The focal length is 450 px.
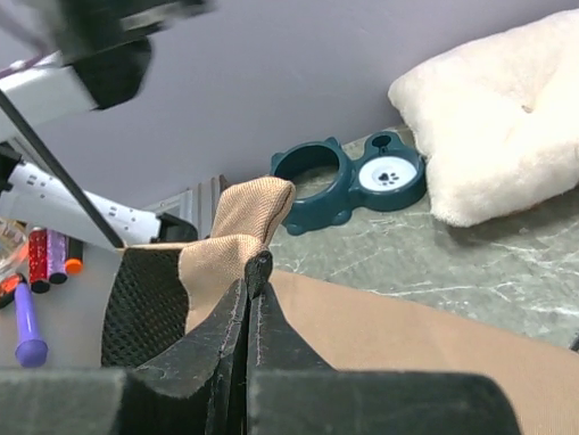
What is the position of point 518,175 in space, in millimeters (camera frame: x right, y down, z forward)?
(282, -51, 565)

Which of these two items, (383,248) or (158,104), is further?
(158,104)

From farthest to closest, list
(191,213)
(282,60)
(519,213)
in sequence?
(191,213) > (282,60) > (519,213)

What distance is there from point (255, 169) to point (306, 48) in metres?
0.26

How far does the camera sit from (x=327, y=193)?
705 millimetres

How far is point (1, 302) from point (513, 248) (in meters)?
0.93

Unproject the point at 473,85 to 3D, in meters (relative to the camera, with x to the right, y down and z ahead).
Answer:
(0.277, -0.197, 0.690)

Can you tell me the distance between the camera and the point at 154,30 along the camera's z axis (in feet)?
1.09

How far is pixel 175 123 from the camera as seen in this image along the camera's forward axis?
842mm

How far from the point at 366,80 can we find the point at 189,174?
1.293 ft

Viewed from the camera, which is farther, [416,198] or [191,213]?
[191,213]

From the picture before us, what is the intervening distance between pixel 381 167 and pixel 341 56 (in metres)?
0.22

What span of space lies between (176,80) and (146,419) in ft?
2.68

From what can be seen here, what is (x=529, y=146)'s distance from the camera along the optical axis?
1.878ft

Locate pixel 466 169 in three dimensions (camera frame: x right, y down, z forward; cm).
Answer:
(23.0, -6.2, 59.2)

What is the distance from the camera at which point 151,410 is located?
0.126 feet

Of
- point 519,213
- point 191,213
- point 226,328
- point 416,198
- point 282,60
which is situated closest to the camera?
point 226,328

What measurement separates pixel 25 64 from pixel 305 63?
0.48m

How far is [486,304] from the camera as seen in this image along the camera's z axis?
1.805 feet

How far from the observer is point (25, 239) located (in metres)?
0.97

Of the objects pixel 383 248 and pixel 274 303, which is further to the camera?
pixel 383 248

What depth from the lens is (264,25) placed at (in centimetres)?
75.1

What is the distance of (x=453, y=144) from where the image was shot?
63.1cm
